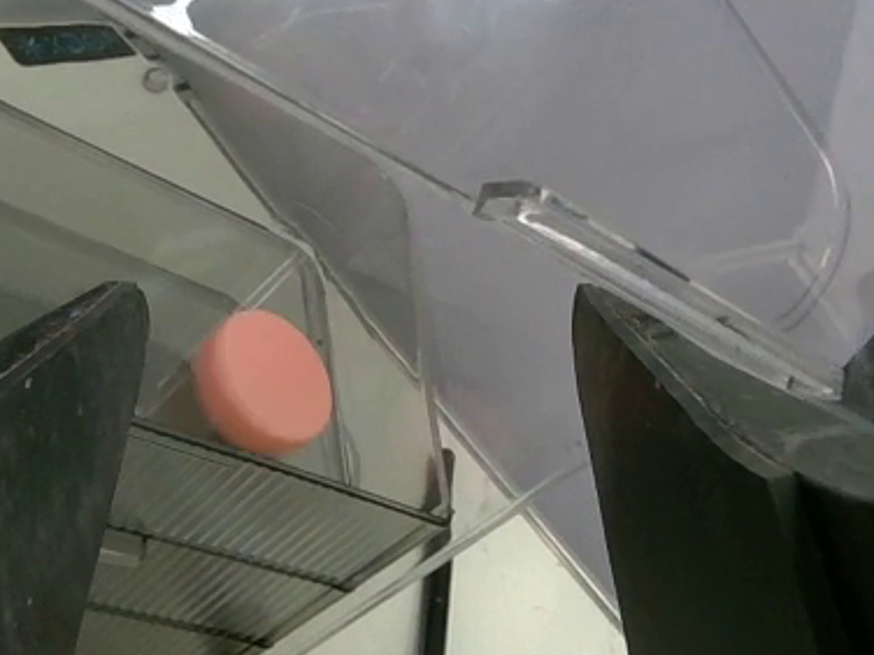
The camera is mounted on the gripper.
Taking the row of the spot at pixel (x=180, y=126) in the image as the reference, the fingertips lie below it.
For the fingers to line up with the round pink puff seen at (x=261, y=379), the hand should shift 4.2 cm to the left.
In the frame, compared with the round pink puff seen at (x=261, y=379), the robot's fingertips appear higher.
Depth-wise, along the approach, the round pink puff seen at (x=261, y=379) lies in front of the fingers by 8.1 cm.
